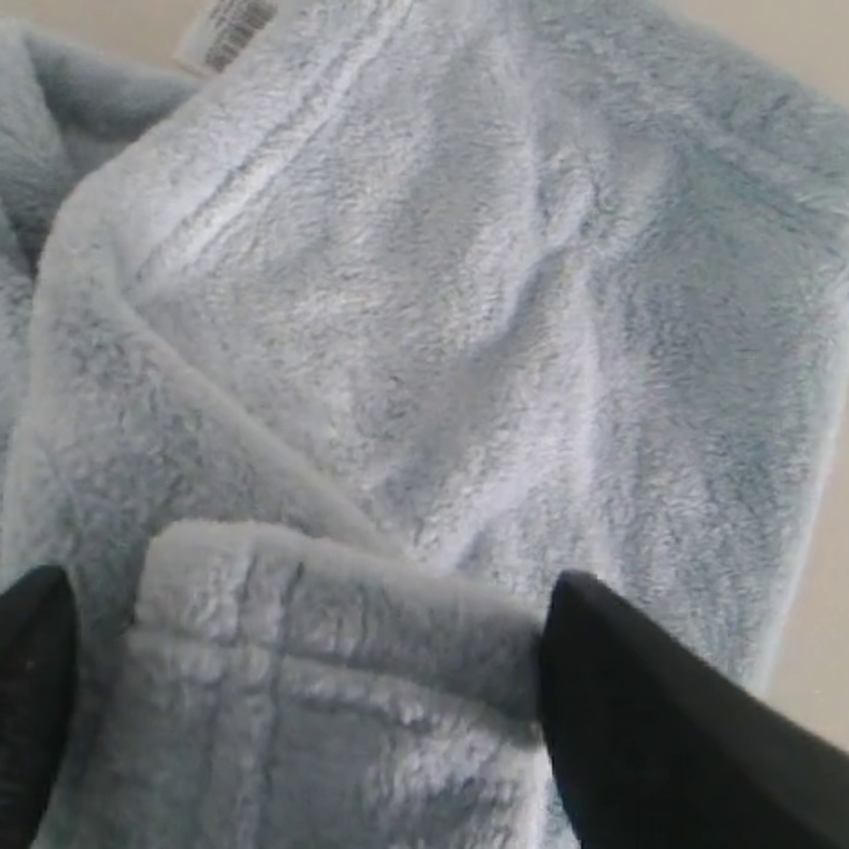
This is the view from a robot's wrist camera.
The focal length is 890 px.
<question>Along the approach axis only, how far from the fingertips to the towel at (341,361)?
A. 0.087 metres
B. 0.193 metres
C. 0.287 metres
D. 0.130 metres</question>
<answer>A</answer>
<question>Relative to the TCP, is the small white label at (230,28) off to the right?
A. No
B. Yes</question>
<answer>A</answer>
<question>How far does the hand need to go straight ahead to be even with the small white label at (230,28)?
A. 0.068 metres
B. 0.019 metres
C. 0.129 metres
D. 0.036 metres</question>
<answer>C</answer>
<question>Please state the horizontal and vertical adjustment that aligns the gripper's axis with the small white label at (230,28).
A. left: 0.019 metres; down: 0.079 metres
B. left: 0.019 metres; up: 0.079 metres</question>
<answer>B</answer>
